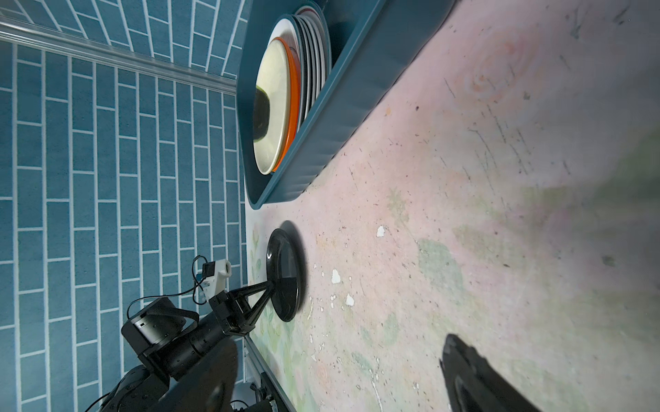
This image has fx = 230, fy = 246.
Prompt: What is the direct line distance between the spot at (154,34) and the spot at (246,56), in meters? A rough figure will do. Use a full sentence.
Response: The segment joining the spot at (154,34) and the spot at (246,56) has a length of 0.36 m.

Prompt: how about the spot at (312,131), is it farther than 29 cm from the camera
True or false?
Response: False

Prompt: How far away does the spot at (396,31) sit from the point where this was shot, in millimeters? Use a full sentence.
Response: Seen from the camera, the spot at (396,31) lies at a depth of 149 mm.

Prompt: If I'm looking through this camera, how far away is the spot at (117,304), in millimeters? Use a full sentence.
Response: The spot at (117,304) lies at roughly 578 mm from the camera.

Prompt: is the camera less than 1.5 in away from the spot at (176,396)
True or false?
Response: False

